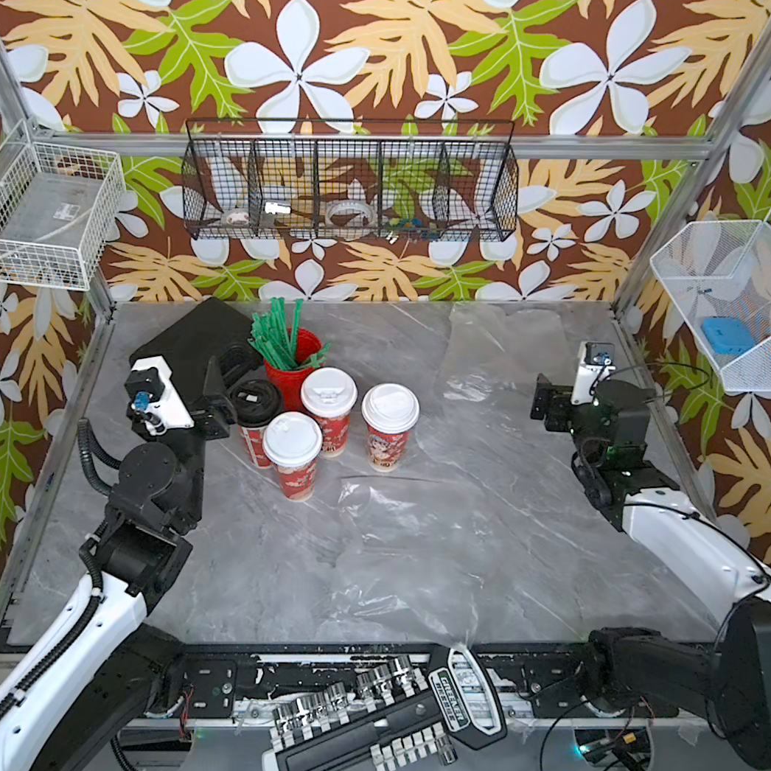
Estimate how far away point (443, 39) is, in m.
0.827
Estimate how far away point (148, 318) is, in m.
1.213
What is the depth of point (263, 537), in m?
0.899
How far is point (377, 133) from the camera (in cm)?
94.2
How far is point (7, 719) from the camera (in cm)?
43.2
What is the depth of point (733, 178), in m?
0.935
